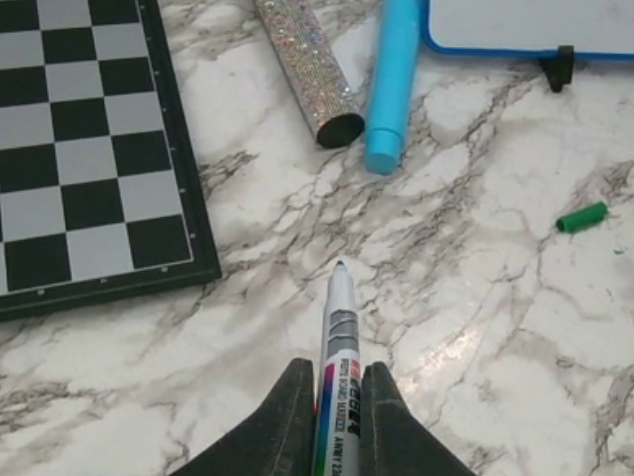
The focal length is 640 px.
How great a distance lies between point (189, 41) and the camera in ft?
1.753

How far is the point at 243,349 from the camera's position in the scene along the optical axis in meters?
0.397

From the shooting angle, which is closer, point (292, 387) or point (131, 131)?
point (292, 387)

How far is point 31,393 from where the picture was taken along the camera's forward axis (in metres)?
0.373

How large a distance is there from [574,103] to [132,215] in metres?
0.373

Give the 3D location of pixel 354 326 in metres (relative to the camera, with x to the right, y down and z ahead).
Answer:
(0.010, 0.024, 0.169)

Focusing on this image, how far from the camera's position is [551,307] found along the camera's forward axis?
1.418 ft

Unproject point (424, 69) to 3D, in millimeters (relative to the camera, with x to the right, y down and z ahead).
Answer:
(91, -141, 544)

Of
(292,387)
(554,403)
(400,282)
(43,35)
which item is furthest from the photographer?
(43,35)

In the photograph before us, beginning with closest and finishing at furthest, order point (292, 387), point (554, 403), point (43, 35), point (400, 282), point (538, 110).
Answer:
point (292, 387) → point (554, 403) → point (400, 282) → point (43, 35) → point (538, 110)

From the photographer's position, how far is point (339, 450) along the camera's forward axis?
11.3cm

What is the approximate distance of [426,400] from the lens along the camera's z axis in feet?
1.275

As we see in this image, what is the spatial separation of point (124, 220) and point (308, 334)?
13.6cm

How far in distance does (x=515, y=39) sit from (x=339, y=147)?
0.181m

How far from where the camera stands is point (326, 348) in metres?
0.158

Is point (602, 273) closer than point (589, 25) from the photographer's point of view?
Yes

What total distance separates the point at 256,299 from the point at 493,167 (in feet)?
0.706

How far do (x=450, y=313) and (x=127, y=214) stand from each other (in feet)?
0.719

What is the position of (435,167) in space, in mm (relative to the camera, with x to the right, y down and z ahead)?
(92, -54, 490)

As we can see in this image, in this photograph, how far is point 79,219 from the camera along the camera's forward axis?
413 mm

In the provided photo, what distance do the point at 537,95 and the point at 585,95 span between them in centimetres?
4.6

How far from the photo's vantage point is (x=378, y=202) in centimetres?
46.7

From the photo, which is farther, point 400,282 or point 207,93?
point 207,93
